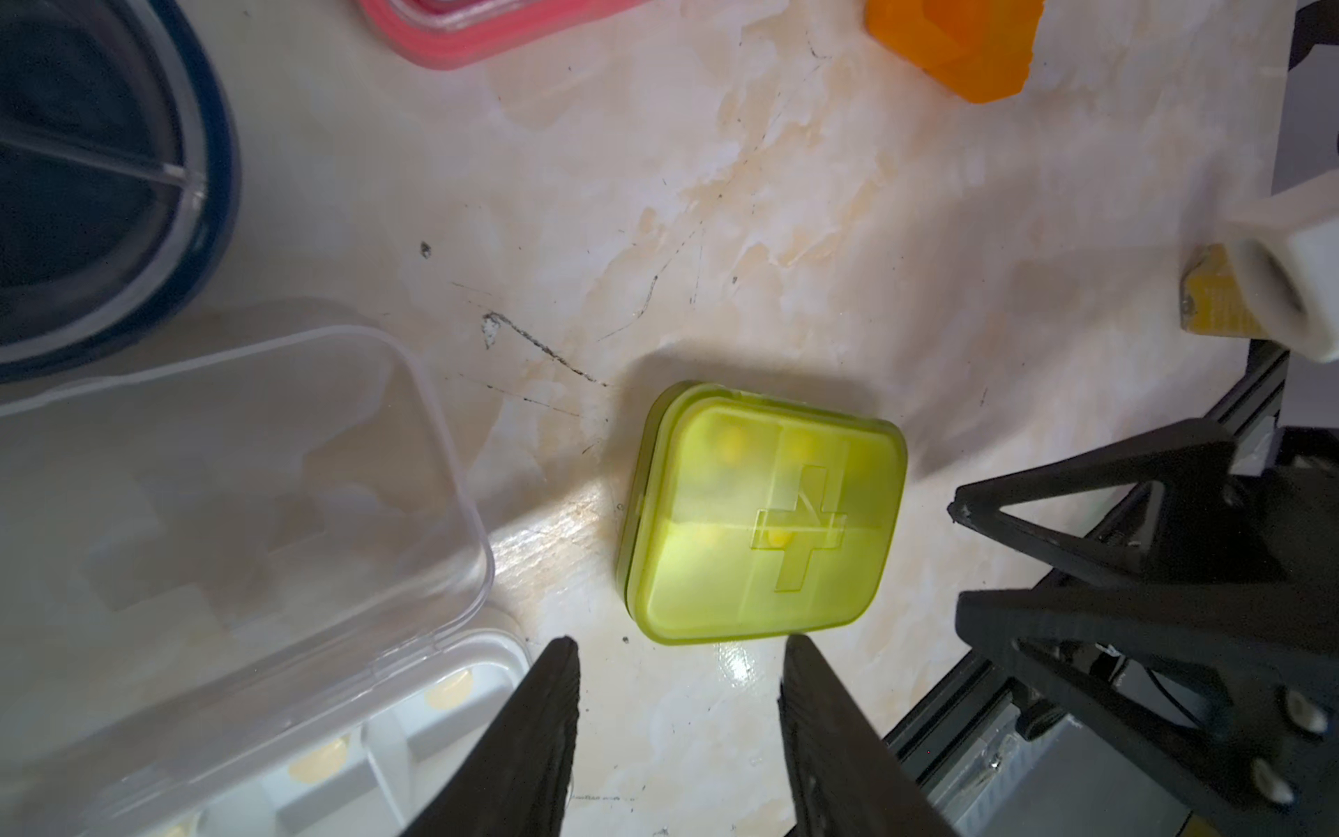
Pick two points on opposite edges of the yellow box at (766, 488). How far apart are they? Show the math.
True size ~ 6.8 cm
Edge pixels: (734, 638), (785, 402)
Size in pixels = sqrt((785 - 734)**2 + (638 - 402)**2) = 241 px
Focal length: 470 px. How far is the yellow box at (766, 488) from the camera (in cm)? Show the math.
Depth = focal length * true size / size in pixels = 470 * 6.8 / 241 = 13.3 cm
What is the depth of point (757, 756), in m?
0.188
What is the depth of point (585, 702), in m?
0.146
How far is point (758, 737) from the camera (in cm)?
18.6
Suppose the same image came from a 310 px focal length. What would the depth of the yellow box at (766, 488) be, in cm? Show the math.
Depth = focal length * true size / size in pixels = 310 * 6.8 / 241 = 8.7 cm
